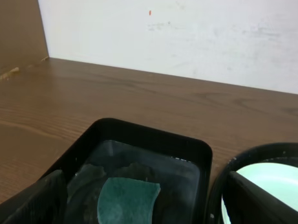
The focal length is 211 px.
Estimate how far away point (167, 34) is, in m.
0.559
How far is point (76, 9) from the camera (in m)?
0.599
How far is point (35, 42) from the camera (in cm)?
64.4
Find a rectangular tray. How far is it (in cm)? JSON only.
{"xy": [151, 137], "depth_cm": 33.5}
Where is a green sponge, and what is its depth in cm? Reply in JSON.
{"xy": [126, 199], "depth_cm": 23.3}
